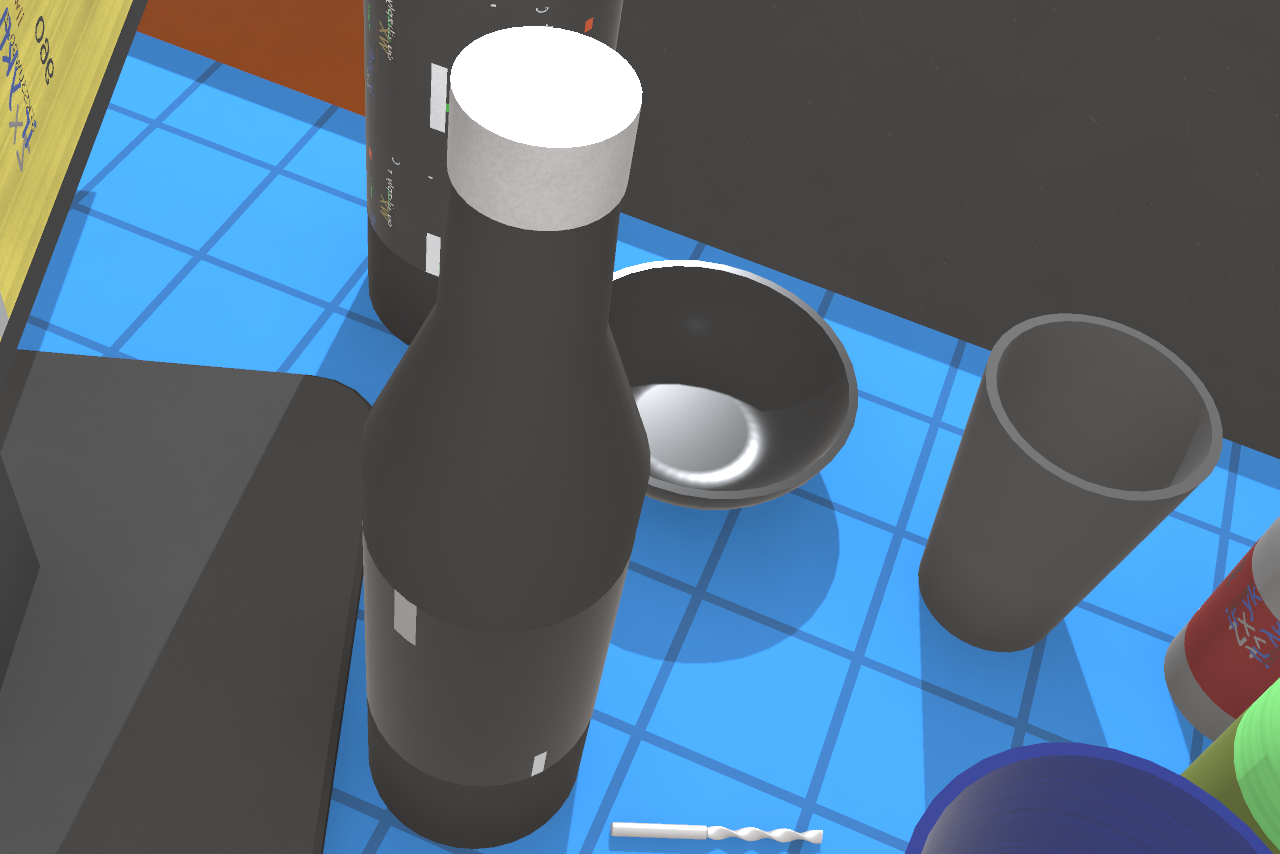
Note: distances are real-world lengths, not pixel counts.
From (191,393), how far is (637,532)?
150mm

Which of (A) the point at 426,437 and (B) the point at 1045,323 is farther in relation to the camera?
(B) the point at 1045,323

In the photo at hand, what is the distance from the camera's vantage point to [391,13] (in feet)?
1.27

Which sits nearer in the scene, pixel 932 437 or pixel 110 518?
pixel 110 518

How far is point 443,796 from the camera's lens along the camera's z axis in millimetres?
352

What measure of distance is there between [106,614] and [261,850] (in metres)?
0.09

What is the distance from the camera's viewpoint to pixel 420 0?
37.6 cm

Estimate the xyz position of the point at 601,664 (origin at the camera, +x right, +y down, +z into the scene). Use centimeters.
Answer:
(-0.9, 5.7, 33.4)

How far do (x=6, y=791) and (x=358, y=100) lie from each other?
154.9 centimetres

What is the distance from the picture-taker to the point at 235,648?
0.39m

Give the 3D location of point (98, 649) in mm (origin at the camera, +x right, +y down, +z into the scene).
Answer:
(-150, 62, 386)

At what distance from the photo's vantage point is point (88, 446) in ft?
1.40

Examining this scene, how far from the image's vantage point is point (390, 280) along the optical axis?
468 mm

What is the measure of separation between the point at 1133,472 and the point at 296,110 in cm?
34.6

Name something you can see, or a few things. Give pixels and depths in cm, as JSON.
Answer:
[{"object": "bottle", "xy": [506, 454], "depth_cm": 25.6}, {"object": "cup", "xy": [1045, 517], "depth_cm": 37.5}]

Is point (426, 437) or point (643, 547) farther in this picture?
point (643, 547)

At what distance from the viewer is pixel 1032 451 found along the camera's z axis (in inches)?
14.37

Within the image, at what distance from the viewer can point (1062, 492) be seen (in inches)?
14.34
